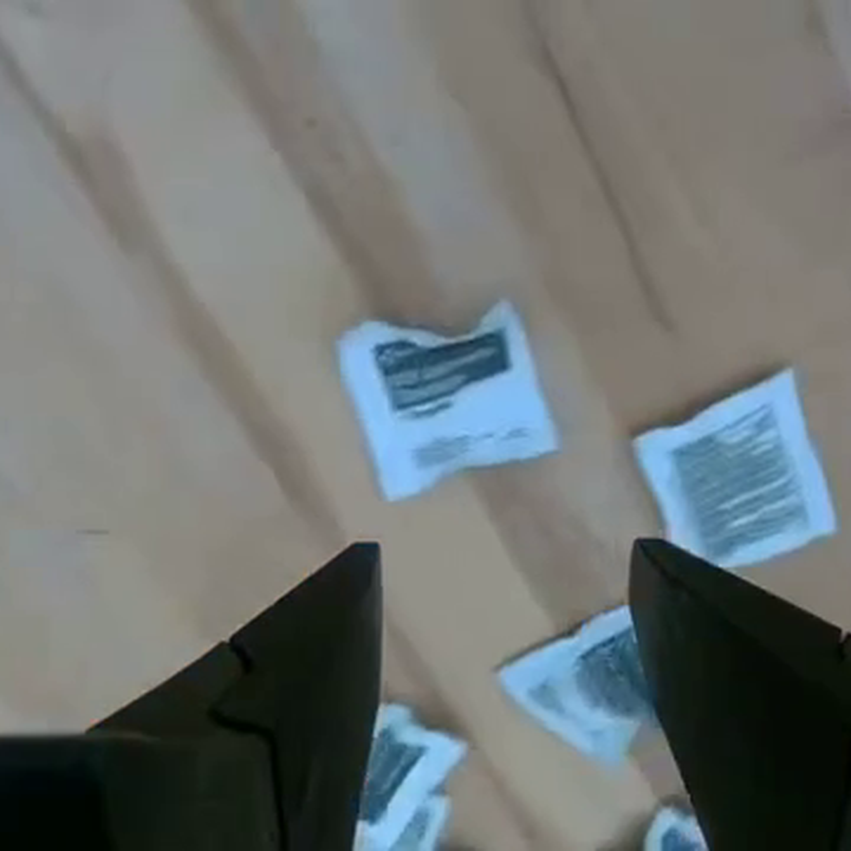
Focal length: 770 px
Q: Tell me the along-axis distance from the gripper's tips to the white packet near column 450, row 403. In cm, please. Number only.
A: 11
